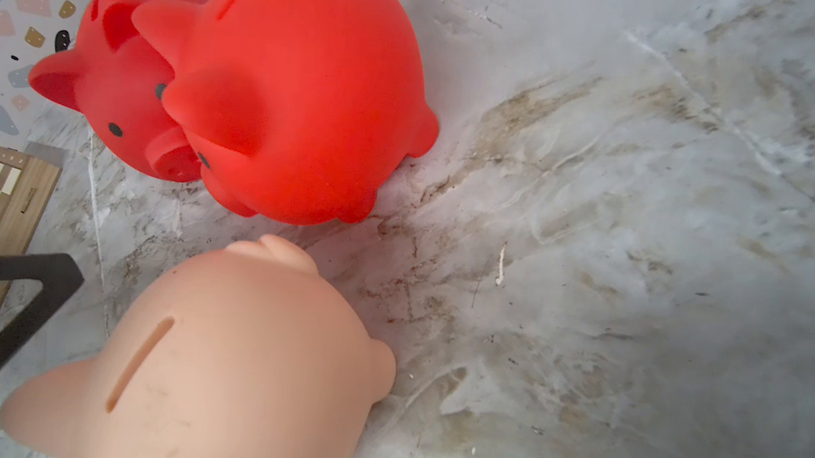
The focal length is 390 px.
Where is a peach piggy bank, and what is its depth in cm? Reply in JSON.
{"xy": [238, 376], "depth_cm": 11.4}
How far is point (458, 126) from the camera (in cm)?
20.8
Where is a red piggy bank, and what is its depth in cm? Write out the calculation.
Pixel: (295, 102)
Endpoints: (184, 131), (417, 46)
Size in pixels = sqrt((417 - 184)**2 + (131 - 46)**2) = 248 px
Real size ~ 9.9 cm
Depth = focal length * real size / size in pixels = 390 * 9.9 / 248 = 15.6 cm
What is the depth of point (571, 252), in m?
0.166
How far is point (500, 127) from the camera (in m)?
0.197
